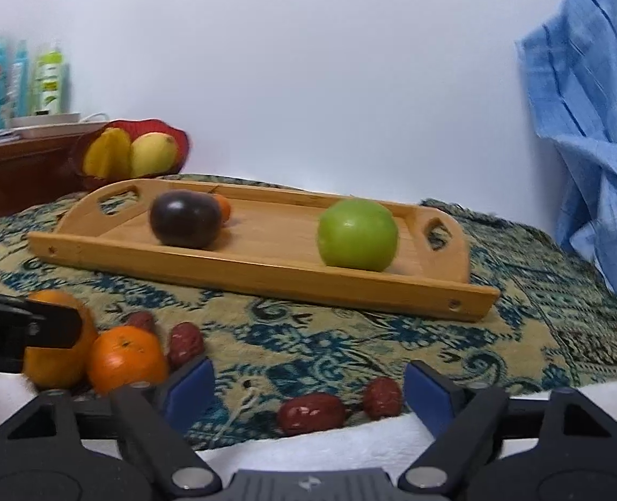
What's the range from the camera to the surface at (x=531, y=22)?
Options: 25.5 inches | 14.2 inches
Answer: 25.5 inches
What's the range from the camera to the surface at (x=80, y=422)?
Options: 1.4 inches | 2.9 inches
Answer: 2.9 inches
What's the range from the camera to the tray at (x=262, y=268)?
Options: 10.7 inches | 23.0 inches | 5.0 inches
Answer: 10.7 inches
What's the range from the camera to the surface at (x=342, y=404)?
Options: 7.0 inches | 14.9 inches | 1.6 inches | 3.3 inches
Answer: 7.0 inches
